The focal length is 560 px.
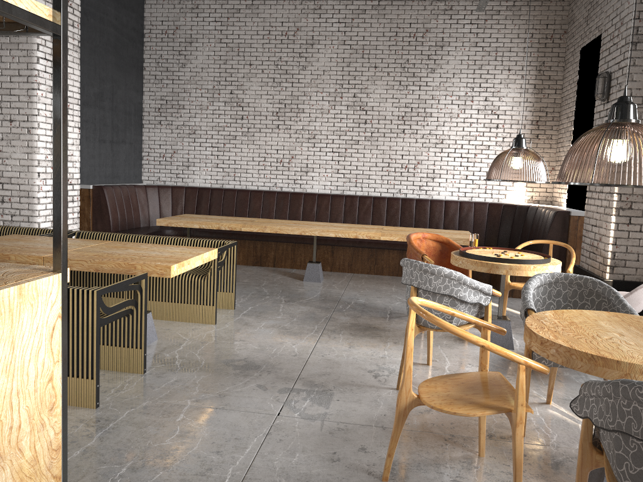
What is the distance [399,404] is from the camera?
2655mm

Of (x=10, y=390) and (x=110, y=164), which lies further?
(x=110, y=164)

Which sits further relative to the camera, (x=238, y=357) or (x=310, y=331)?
(x=310, y=331)

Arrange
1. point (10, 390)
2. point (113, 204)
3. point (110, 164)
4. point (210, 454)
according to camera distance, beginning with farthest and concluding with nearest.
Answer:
point (110, 164) → point (113, 204) → point (210, 454) → point (10, 390)

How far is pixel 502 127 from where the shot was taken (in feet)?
28.6

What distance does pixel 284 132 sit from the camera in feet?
30.3

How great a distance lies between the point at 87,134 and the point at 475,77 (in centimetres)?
589

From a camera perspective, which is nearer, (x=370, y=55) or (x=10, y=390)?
(x=10, y=390)

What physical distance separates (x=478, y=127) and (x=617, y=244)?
396 centimetres

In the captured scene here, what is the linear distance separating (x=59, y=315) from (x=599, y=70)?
225 inches

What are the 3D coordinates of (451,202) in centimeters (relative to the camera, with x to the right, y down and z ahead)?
(199, -42, 849)

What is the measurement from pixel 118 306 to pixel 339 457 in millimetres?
1748

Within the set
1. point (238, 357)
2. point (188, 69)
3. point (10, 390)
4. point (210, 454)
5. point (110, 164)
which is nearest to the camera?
point (10, 390)

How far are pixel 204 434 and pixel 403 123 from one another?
6.79 meters

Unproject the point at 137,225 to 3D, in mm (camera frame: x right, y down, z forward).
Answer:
(-2817, -61, 8539)

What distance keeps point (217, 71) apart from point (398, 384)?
6.97 metres

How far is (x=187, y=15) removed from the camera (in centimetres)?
928

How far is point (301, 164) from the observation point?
30.3 feet

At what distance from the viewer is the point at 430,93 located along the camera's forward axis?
882 centimetres

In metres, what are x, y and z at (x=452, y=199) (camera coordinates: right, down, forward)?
(2.04, -0.46, 8.66)

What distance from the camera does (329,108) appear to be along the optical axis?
29.8 feet

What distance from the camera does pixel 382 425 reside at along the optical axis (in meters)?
3.30

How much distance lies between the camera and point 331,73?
355 inches
